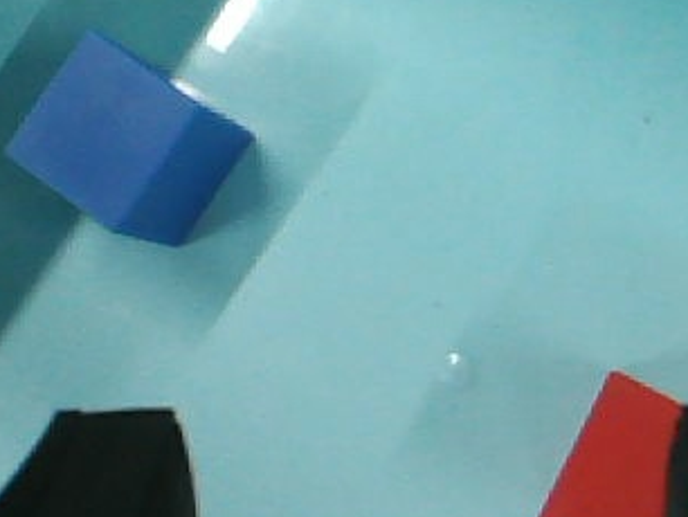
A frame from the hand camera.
Prompt: What distance is the spot at pixel <86, 91> from the camera at? (Unit: centimetres) A rough figure will do.
Response: I'd say 26 centimeters.

Prompt: The spot at pixel <358, 455> to the spot at pixel <266, 345>, how far? (Unit: centimetres) A rough figure will do.
Response: approx 3 centimeters

Prompt: Give me the range from the camera to the spot at pixel <396, 153>. (Unit: centimetres) A rough figure will do.
Response: It's 27 centimeters away.

Prompt: Estimate depth: the spot at pixel <255, 376>. (Unit: centimetres) A rough figure will do.
Response: Roughly 27 centimeters.

Prompt: Range to the spot at pixel <266, 345>? (Unit: centimetres) A rough figure will do.
Response: 27 centimeters.

Prompt: Say the depth of the spot at pixel <340, 64>. (Unit: centimetres) A rough figure will do.
Response: Roughly 28 centimeters.

